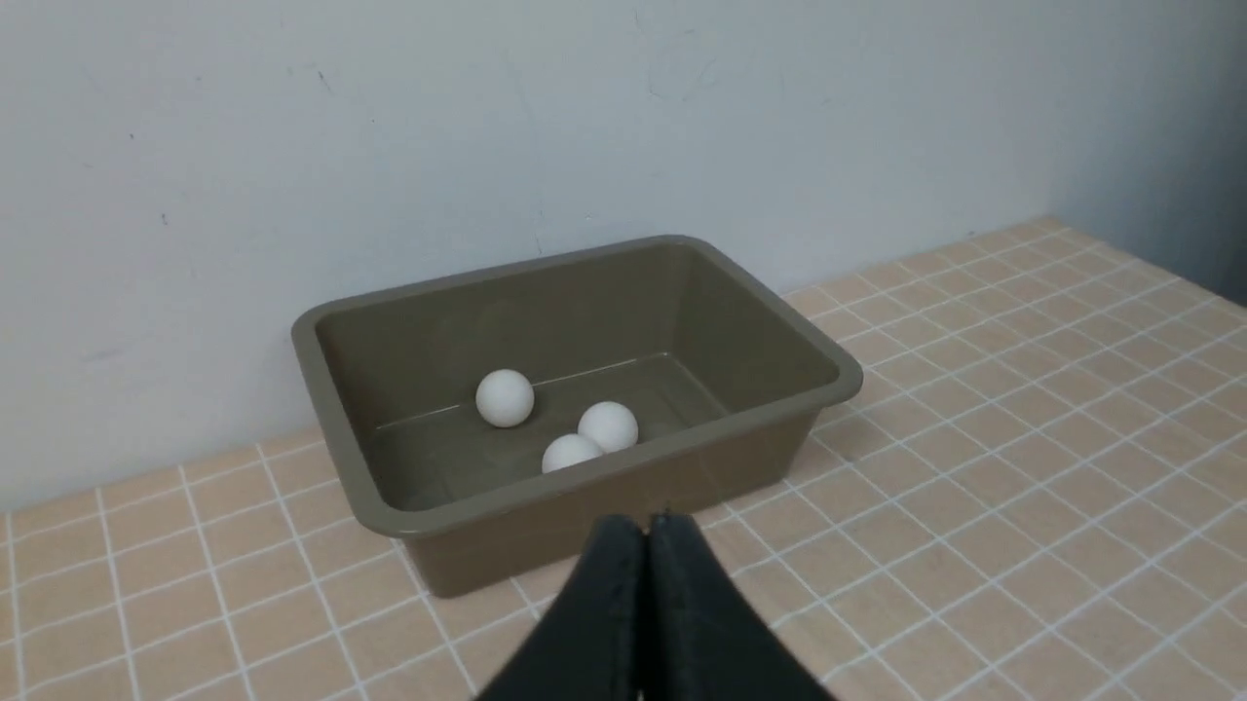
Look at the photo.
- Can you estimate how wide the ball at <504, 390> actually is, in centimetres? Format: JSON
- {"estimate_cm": 4.0}
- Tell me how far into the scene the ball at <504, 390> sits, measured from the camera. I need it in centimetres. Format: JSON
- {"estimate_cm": 59.7}
